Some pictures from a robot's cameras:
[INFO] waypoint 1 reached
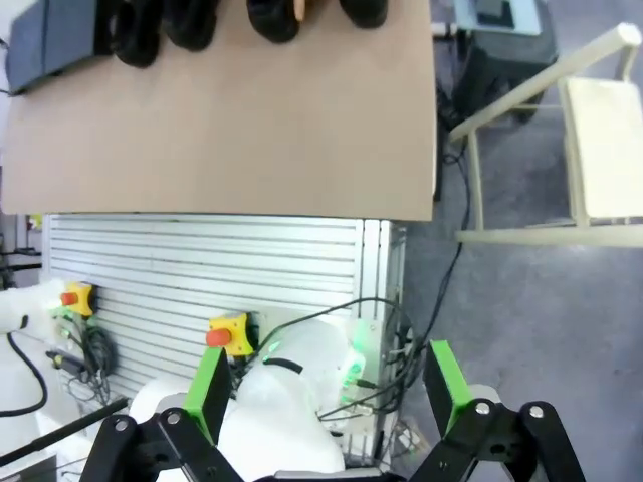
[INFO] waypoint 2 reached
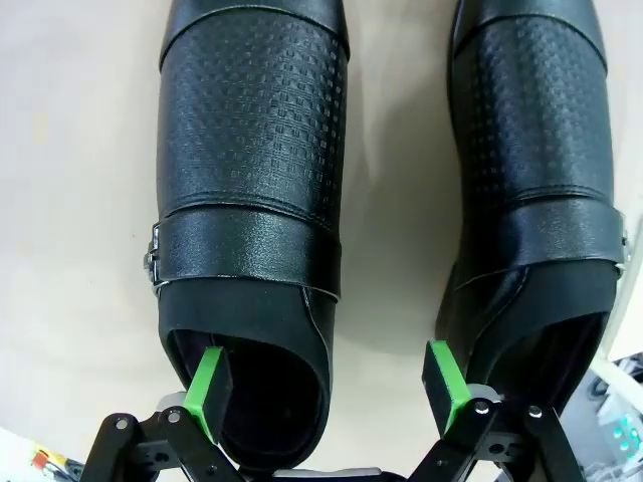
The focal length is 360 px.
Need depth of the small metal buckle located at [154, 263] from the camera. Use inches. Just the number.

4.9

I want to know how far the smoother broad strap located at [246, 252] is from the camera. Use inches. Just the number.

4.4

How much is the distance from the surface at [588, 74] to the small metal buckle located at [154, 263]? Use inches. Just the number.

7.3

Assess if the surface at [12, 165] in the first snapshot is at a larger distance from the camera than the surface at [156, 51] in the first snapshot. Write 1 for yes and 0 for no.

1

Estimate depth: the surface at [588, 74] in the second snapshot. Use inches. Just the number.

4.2

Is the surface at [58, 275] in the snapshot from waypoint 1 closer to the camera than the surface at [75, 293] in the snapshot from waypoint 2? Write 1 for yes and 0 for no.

0

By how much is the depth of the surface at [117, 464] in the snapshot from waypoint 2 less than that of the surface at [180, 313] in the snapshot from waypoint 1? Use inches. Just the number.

28.0

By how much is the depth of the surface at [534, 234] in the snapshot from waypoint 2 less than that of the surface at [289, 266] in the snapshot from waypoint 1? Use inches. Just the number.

23.3

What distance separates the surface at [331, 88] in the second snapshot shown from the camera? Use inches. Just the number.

5.1

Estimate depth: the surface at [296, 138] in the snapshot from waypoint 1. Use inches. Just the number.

21.4

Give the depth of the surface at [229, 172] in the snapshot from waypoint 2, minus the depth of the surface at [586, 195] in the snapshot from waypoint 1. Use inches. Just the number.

-19.6

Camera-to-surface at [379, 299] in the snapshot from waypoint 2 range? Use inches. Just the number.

8.6

